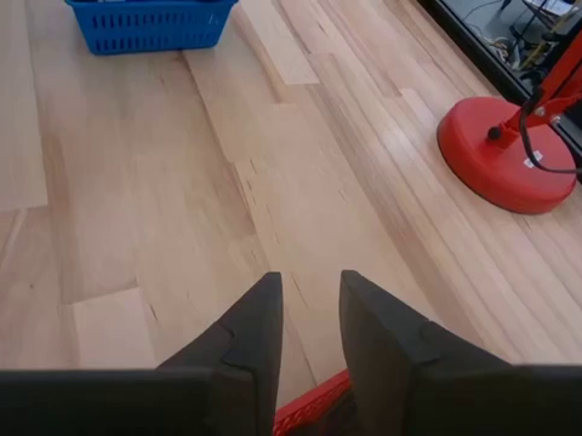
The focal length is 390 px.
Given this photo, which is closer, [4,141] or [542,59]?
[4,141]

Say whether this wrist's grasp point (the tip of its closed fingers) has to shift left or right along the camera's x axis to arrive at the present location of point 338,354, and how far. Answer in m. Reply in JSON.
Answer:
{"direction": "right", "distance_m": 0.026}

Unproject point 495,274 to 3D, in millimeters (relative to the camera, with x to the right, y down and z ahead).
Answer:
(177, 49, 346)

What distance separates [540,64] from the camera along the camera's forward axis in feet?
7.380

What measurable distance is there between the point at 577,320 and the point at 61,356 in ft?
1.308

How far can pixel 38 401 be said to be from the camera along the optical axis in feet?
0.111

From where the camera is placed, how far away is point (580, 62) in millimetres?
333

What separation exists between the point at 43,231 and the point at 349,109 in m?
0.305

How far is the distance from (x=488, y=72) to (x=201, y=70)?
0.380m

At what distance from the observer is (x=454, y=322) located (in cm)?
30.7

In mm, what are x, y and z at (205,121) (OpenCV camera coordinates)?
(-78, -87, 354)

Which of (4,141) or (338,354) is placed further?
(4,141)

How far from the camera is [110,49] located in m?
0.358

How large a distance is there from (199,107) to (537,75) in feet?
7.813

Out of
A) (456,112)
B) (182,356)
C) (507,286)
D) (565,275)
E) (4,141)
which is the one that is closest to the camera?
(182,356)

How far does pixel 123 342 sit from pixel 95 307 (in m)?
0.030

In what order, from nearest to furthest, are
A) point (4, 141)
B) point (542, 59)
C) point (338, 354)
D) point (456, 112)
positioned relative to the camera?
point (338, 354) → point (4, 141) → point (456, 112) → point (542, 59)

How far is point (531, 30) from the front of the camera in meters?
2.482

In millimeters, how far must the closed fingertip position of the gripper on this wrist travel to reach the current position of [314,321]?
177

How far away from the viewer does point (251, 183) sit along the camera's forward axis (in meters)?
0.329

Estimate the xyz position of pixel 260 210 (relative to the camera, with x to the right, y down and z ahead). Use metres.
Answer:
(-0.025, -0.006, 0.317)

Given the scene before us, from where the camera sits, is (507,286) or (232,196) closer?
(232,196)

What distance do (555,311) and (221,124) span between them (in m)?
0.335

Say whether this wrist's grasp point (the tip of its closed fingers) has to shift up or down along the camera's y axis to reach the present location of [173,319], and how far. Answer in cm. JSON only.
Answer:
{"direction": "down", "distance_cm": 4.7}

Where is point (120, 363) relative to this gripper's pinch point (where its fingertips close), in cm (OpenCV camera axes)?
(-10.9, 6.8, 12.0)

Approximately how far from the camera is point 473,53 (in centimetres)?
54.2

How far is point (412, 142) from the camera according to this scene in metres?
0.415
